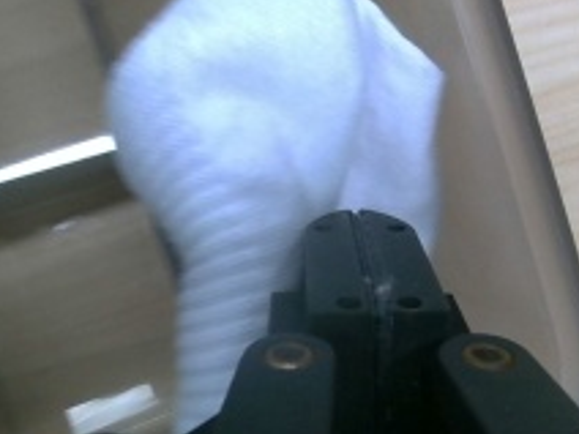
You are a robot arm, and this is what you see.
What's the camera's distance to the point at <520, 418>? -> about 6.0cm
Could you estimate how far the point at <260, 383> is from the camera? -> about 6.6cm
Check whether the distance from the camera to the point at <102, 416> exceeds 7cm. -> yes
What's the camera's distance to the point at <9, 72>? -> about 16.4cm
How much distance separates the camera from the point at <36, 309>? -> about 16.3cm
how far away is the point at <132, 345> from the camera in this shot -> about 16.8cm
